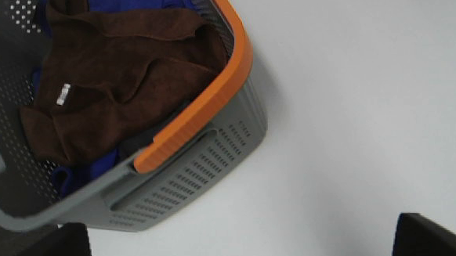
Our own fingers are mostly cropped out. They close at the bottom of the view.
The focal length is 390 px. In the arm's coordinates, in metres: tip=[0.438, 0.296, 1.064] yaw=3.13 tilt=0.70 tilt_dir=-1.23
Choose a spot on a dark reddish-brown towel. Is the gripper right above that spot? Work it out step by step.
Dark reddish-brown towel: at (123, 75)
Going straight down, the gripper lands at: (316, 254)
Gap right in the picture ≈ -0.219 m
Gap up in the picture ≈ 0.211 m
Picture right, in the arm's axes = (cos(yaw), sin(yaw)) = (cos(3.13), sin(3.13)) = (-1.000, 0.012)
Picture up, in the arm's axes = (-sin(yaw), cos(yaw)) = (-0.012, -1.000)
Move = gap right · picture right + gap up · picture up = -0.219 · (-1.000, 0.012) + 0.211 · (-0.012, -1.000) = (0.216, -0.214) m
New position = tip + move = (0.438, 0.296) + (0.216, -0.214) = (0.654, 0.082) m
Distance to move = √(0.216² + (-0.214)²) = 0.304 m
Lined up (within 0.02 m)? 0.304 ≥ 0.02, so no
